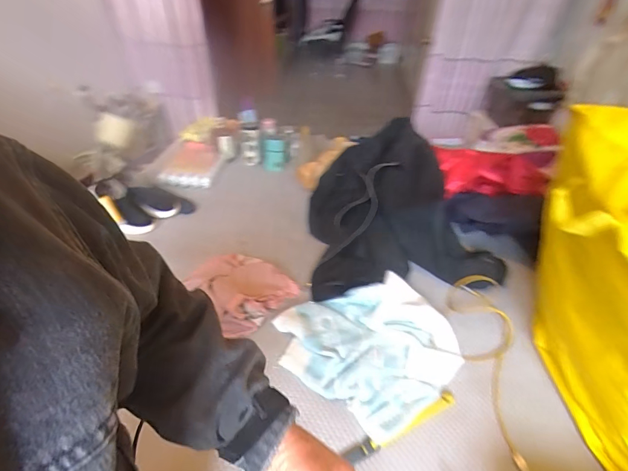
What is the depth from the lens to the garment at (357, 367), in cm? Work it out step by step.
Opposite edges: (309, 301), (442, 409)
Physical span parallel to the image plane ≈ 42.1 cm
Apparent span = √((442 − 309)² + (409 − 301)²) = 171 px
Focal length ≈ 350 px
Distance from the camera = focal length × physical span / apparent span = 350 × 42.1 / 171 = 86.2 cm
